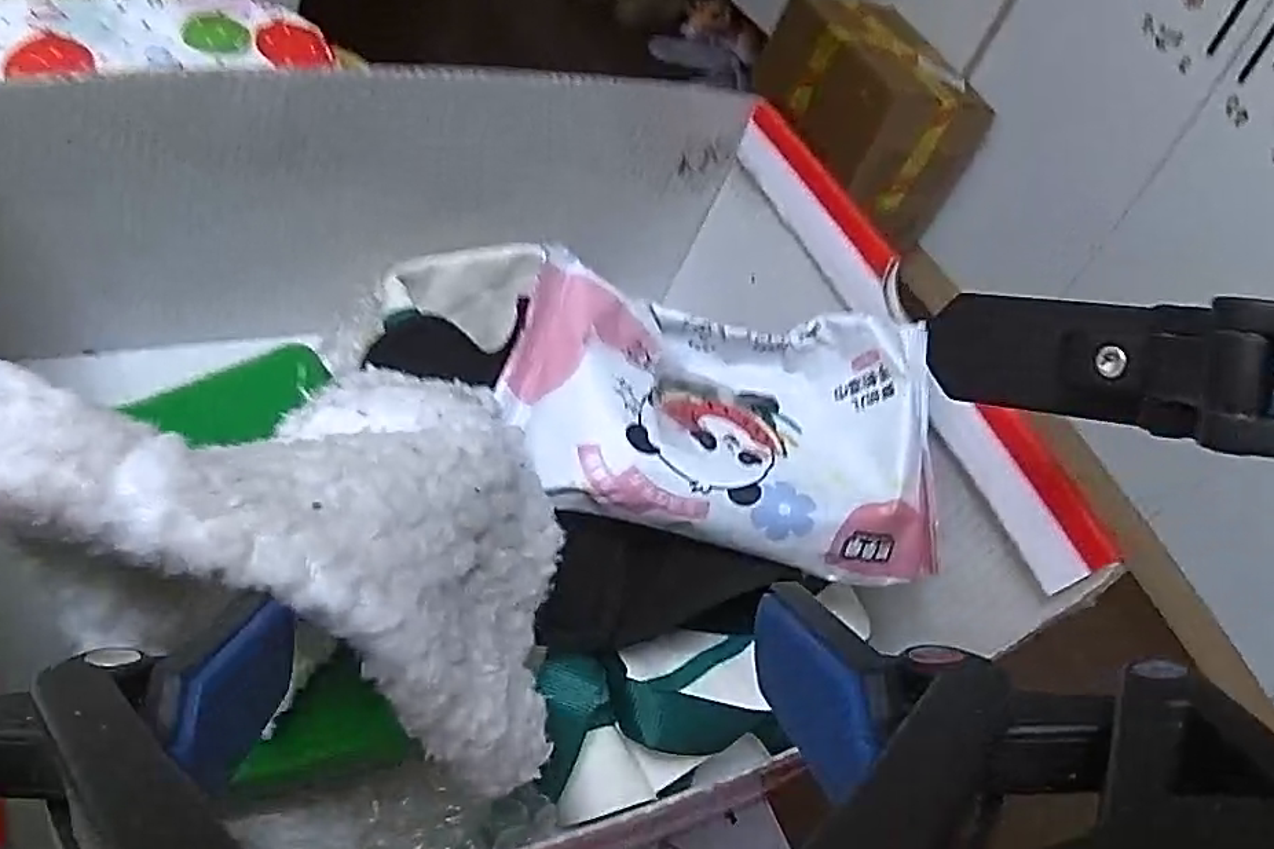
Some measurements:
1. Suppose a camera move to centre the fuzzy white cloth at (394, 511) is too small. Which side of centre will the fuzzy white cloth at (394, 511) still be on, right or left?
left
2. If the fuzzy white cloth at (394, 511) were knocked straight sideways toward the closer of the photo's left and right edges, which edge would it head for, left or right?
left
